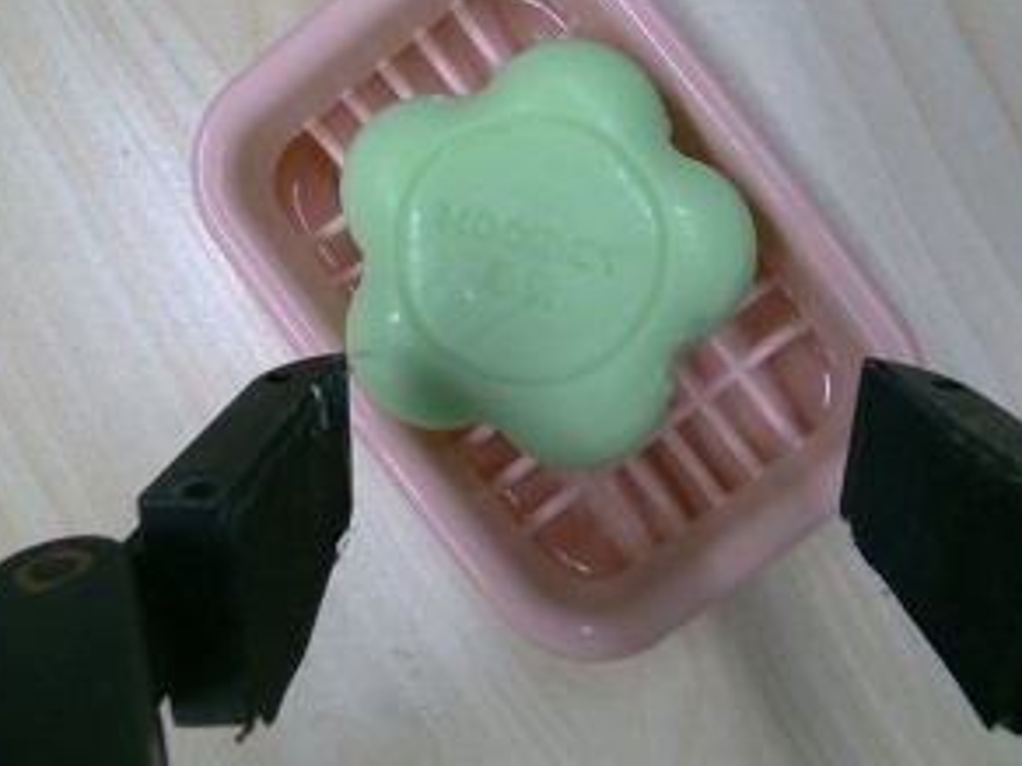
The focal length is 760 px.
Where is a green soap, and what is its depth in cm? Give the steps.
Pixel: (544, 250)
Edge pixels: (404, 103), (660, 426)
Size in the image = sqrt((660 - 404)^2 + (426 - 103)^2) = 412 px
Actual size: about 6.1 cm
Distance from the camera = focal length * actual size / size in the image = 760 * 6.1 / 412 = 11.3 cm
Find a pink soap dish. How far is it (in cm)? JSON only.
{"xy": [309, 120], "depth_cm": 13.8}
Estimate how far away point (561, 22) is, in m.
0.14
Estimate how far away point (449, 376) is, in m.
0.11
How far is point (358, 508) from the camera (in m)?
0.17
